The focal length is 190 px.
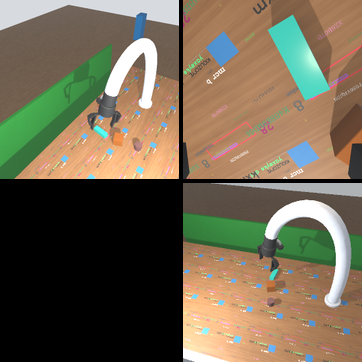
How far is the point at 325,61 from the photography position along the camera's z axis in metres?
0.217

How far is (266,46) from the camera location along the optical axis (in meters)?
0.225

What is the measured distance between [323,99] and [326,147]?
2.59 inches

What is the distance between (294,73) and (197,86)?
0.451ft

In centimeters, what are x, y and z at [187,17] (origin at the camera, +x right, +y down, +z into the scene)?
(-10.5, -8.9, 23.2)

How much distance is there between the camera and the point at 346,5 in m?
0.198

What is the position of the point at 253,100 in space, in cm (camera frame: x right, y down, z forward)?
(-2.5, 1.4, 24.6)

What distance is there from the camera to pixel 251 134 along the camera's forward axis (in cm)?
26.1

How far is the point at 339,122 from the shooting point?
0.765 feet

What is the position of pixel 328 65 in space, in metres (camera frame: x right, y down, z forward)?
(0.064, -0.028, 0.218)

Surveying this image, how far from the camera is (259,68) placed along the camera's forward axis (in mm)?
233

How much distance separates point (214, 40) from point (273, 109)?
0.377 feet

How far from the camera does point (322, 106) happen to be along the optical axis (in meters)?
0.232

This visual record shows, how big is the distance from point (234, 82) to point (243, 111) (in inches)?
1.61

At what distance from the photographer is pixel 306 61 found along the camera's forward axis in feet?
0.643

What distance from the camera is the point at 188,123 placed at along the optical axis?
275 millimetres
